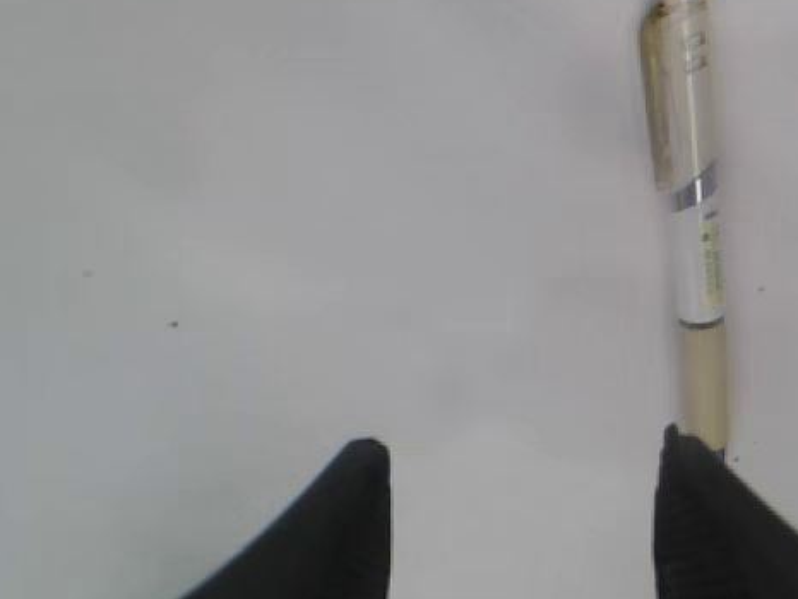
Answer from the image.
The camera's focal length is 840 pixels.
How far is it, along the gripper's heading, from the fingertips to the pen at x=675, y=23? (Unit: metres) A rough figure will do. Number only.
0.10
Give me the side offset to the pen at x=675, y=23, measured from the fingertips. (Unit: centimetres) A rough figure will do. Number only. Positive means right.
3
